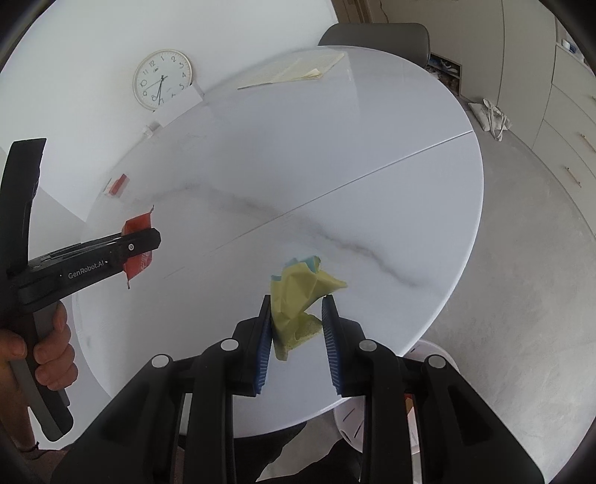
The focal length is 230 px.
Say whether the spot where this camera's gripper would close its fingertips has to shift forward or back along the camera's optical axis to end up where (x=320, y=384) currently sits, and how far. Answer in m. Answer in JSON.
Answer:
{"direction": "forward", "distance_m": 0.068}

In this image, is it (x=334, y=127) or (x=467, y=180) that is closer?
(x=467, y=180)

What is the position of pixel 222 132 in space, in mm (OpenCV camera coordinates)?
(-179, -269, 481)

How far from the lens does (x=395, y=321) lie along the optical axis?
0.203 m

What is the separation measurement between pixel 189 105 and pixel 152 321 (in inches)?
30.58

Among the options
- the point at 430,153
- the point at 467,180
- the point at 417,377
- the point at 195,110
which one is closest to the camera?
the point at 417,377

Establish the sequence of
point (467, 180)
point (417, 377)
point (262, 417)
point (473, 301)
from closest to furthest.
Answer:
1. point (417, 377)
2. point (262, 417)
3. point (467, 180)
4. point (473, 301)

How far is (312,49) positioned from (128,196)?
32.60 inches

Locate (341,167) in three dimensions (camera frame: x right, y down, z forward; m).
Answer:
(0.063, -0.112, 0.311)

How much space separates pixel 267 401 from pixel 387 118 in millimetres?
447

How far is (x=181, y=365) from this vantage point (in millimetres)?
67

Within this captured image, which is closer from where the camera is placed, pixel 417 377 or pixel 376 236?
pixel 417 377

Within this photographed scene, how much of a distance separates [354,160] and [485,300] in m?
0.943

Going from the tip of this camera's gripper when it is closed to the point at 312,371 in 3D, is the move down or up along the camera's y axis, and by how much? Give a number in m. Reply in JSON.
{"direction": "down", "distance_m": 0.089}

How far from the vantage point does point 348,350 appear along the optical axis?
2.96 inches

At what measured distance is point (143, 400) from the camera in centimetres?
4.5

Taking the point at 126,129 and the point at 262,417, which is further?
the point at 126,129

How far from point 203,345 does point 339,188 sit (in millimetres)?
269

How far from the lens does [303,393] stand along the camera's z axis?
0.648 feet

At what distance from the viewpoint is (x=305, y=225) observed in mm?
286

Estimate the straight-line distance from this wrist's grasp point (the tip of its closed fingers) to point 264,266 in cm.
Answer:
15.5

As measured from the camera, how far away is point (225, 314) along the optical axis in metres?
0.265

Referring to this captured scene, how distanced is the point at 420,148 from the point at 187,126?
655 mm

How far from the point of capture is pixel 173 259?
339 mm

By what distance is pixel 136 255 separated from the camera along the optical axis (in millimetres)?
158

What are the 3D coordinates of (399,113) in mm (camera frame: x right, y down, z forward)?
(181, -235, 331)

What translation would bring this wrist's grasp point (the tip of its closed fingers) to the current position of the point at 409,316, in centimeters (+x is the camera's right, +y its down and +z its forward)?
(11.0, 3.3, 7.1)
